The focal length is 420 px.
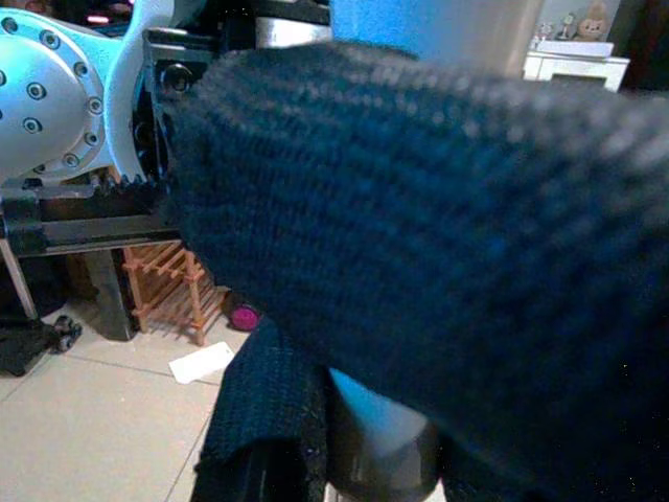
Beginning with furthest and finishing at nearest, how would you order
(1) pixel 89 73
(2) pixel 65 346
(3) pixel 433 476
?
(2) pixel 65 346, (1) pixel 89 73, (3) pixel 433 476

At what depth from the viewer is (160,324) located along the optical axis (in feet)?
4.13

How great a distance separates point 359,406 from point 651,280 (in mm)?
51

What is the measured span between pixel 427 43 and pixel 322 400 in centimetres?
5.8

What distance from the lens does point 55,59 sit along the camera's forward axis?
15.4cm

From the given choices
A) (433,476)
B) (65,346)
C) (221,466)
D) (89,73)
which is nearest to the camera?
(221,466)

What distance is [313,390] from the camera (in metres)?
0.07

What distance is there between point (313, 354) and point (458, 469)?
0.120 ft

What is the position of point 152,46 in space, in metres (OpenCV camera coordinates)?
(-0.049, -0.055, 0.113)

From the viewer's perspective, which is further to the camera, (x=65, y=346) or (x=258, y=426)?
(x=65, y=346)

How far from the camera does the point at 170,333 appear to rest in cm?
122.8

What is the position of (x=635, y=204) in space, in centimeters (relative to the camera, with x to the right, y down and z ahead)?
(4.6, -0.7, 6.5)

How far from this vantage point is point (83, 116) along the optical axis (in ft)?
0.53

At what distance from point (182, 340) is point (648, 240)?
1262 millimetres

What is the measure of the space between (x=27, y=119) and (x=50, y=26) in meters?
0.04

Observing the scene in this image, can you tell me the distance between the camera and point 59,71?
0.15 m

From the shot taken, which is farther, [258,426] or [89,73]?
[89,73]

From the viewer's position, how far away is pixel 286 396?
0.06 metres

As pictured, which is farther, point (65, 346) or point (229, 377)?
point (65, 346)

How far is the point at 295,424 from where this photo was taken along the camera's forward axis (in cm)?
6.2

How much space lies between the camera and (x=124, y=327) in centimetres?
119.2

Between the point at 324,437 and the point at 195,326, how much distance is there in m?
1.19

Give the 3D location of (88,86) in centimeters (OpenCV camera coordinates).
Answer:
(-9.3, -6.2, 15.9)
